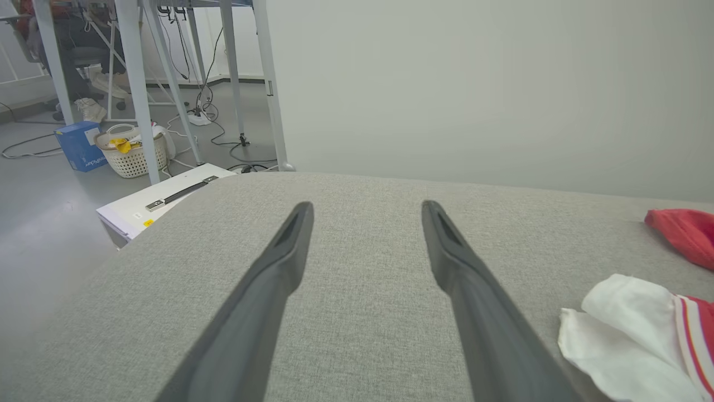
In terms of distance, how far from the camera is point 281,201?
0.351 meters

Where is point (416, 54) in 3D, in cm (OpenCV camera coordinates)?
(11.2, -25.5, 50.6)

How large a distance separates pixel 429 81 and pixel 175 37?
2.455 meters

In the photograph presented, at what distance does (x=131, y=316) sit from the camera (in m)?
0.212

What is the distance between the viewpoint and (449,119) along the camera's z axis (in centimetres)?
55.3

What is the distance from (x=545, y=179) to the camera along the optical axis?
567 millimetres

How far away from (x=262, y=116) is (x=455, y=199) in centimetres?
172.3

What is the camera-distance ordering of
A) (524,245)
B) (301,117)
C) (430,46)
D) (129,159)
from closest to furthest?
1. (524,245)
2. (430,46)
3. (301,117)
4. (129,159)

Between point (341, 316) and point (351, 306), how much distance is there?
1.1 cm

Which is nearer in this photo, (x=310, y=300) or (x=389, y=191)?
(x=310, y=300)

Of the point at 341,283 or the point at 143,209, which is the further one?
the point at 143,209

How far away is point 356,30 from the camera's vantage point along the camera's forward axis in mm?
509

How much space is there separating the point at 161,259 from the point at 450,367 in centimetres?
27.7

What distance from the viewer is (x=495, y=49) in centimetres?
47.3

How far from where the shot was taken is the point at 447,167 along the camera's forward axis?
23.83 inches

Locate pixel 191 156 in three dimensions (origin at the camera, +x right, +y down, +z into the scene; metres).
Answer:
(-0.767, -0.161, 1.255)

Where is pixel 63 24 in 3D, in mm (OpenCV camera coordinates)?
(-1712, -974, 1472)

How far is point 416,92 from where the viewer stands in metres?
0.540

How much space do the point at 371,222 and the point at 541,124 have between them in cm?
42.9

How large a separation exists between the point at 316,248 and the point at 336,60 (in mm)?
420

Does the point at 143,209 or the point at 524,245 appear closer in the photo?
the point at 524,245

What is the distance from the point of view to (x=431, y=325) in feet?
0.661

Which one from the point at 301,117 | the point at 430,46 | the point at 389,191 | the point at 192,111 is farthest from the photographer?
the point at 192,111
